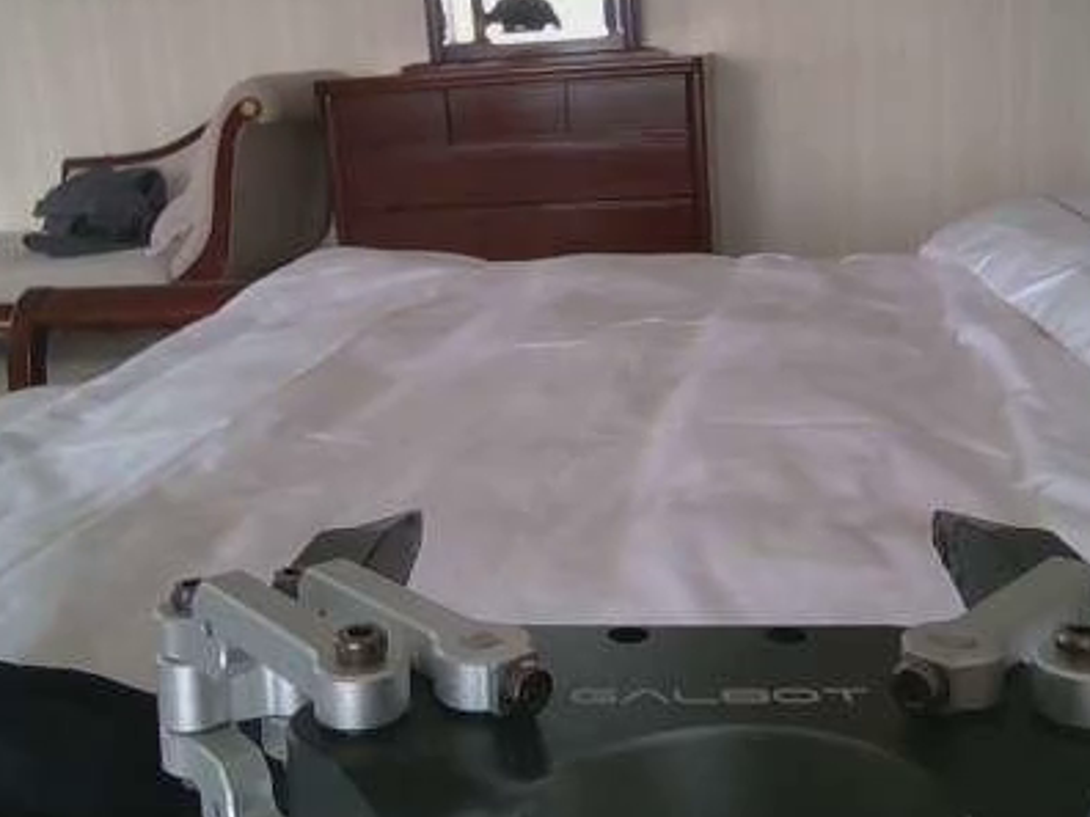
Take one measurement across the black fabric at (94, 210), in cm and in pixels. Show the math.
Actual size ~ 37.4 cm
Edge pixels: (42, 217), (165, 202)
Size in the image = sqrt((165 - 42)**2 + (217 - 202)**2) = 124 px
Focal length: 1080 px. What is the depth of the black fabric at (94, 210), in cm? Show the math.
Depth = focal length * actual size / size in the image = 1080 * 37.4 / 124 = 325.7 cm
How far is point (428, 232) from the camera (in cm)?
326.7
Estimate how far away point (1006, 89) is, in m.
3.419
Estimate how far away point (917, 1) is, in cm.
339.3
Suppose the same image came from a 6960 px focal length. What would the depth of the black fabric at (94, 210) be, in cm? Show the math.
Depth = focal length * actual size / size in the image = 6960 * 37.4 / 124 = 2099.2 cm
